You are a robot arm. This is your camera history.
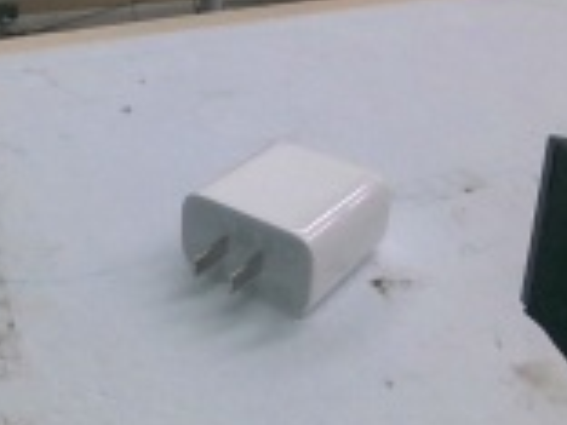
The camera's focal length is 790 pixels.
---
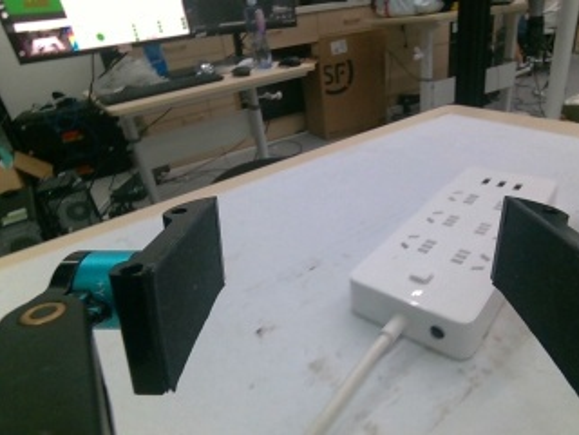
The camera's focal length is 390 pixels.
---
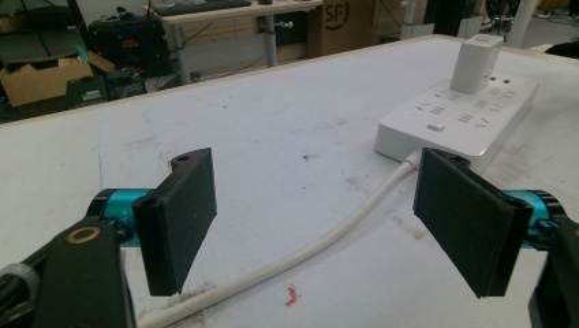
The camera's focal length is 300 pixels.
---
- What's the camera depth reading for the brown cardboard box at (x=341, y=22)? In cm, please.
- Depth: 248 cm.
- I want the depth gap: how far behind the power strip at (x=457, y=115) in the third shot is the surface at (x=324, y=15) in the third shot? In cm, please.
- Depth difference is 212 cm.
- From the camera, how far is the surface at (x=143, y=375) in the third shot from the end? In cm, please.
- The surface at (x=143, y=375) in the third shot from the end sits about 21 cm away.
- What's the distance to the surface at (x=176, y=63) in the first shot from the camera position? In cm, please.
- I'd say 40 cm.
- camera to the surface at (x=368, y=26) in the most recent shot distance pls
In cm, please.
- Roughly 260 cm.
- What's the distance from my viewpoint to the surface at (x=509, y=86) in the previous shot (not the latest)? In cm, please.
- Depth: 244 cm.
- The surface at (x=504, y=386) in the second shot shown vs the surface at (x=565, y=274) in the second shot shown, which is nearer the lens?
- The surface at (x=565, y=274) in the second shot shown is closer to the camera.
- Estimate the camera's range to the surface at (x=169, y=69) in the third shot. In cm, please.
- It's 250 cm away.
